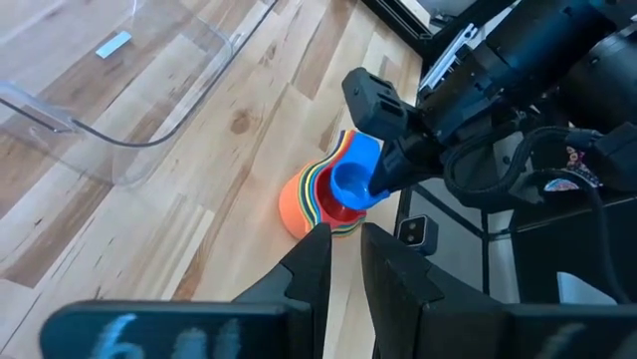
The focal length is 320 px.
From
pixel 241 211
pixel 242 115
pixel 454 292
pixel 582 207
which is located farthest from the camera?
pixel 582 207

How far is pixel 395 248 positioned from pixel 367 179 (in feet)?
0.854

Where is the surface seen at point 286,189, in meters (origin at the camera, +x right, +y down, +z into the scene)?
(-0.037, 0.008, 0.348)

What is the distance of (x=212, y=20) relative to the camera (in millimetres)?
397

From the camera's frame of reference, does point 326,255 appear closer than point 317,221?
Yes

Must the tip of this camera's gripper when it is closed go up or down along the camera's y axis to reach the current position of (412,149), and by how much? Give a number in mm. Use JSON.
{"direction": "up", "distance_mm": 45}

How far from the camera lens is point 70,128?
10.68 inches

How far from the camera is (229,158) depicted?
0.347 metres

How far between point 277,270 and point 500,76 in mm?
209

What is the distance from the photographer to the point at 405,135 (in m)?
0.252

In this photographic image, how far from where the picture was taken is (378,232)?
0.317 feet

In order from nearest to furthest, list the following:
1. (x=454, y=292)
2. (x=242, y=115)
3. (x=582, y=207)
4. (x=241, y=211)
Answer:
(x=454, y=292) → (x=241, y=211) → (x=242, y=115) → (x=582, y=207)

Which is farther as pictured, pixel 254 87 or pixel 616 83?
pixel 254 87

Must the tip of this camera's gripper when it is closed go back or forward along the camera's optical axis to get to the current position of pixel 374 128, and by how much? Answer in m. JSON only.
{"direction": "forward", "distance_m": 0.107}

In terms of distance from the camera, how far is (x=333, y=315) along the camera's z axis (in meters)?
0.352

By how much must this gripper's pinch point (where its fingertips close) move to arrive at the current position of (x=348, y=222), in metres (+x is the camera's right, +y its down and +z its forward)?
(0.017, 0.021, 0.208)

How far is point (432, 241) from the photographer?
16.01 inches

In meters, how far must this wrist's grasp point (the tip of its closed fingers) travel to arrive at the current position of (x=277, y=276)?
0.046

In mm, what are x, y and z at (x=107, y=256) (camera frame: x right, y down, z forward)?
(-171, 60, 256)

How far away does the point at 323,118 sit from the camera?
0.449m

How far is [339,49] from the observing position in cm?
52.4

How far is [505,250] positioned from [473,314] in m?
2.470

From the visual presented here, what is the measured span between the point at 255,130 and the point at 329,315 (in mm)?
225

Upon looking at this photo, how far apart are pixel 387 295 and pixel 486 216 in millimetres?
2405

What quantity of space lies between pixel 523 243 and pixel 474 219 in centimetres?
37.7

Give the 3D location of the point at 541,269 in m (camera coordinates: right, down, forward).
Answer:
(1.344, 0.531, 1.939)

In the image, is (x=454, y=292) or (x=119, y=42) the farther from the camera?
(x=119, y=42)
